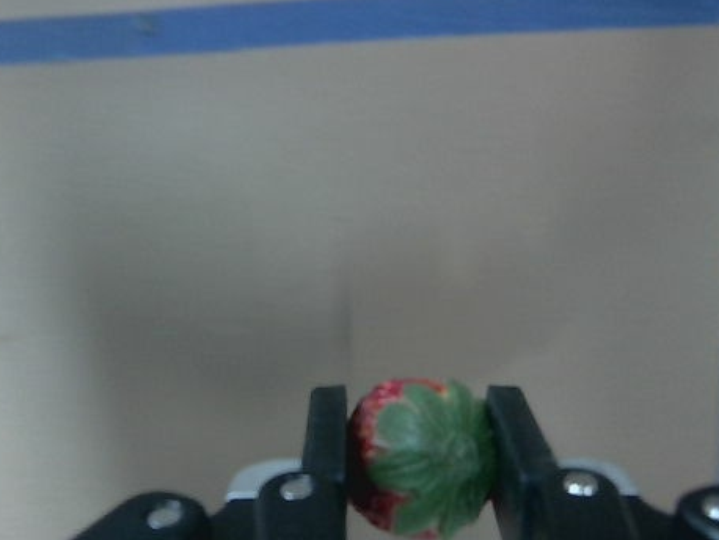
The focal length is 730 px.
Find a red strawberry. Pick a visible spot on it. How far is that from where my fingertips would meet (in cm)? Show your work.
Where the fingertips would meet: pixel (418, 438), depth: about 15.9 cm
Red strawberry: pixel (421, 459), depth: about 13.5 cm
Ahead = object depth - fingertip depth = 13.5 - 15.9 = -2.4 cm
Right of the fingertips: about -0.1 cm
Down from the fingertips: about -0.2 cm
Straight-line distance = sqrt(ahead^2 + right^2 + down^2) = sqrt((-2.4)^2 + (-0.1)^2 + (-0.2)^2) = 2.4 cm
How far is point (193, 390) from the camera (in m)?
0.178
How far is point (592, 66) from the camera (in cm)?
16.1
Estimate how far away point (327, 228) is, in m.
0.167
